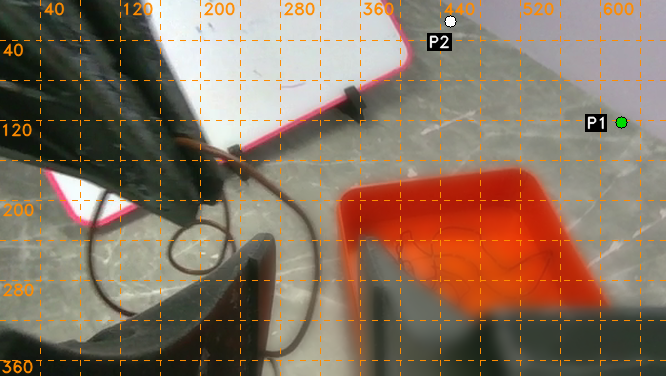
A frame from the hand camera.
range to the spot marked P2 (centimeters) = 73.3
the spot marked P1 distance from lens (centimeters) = 56.7
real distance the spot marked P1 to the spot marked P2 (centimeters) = 29.1
